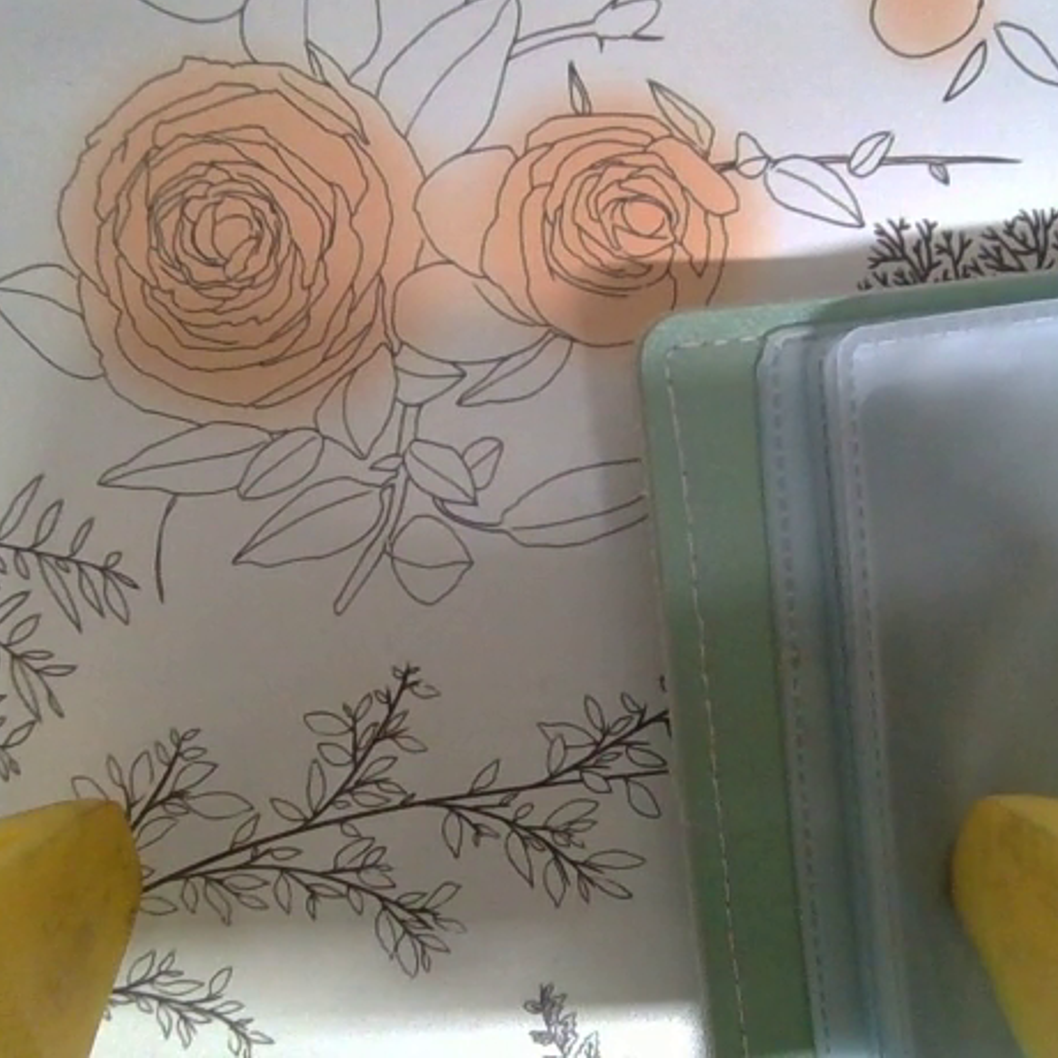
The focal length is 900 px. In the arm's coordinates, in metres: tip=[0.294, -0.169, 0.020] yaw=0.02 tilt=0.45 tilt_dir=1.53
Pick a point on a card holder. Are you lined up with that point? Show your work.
Card holder: at (711, 645)
Spot straight below the gripper: (576, 810)
Gap right in the image ≈ 0.013 m
Gap up in the image ≈ 0.020 m
Image right, in the arm's axes = (cos(yaw), sin(yaw)) = (cos(0.02), sin(0.02)) = (1.000, 0.020)
Image up, in the arm's axes = (-sin(yaw), cos(yaw)) = (-0.020, 1.000)
Move = gap right × image right + gap up × image up = 0.013 × (1.000, 0.020) + 0.020 × (-0.020, 1.000) = (0.013, 0.020) m
New position = tip + move = (0.294, -0.169) + (0.013, 0.020) = (0.307, -0.149) m
Length of the move = √(0.013² + 0.020²) = 0.024 m
Lined up (within 0.02 m)? 0.024 ≥ 0.02, so no
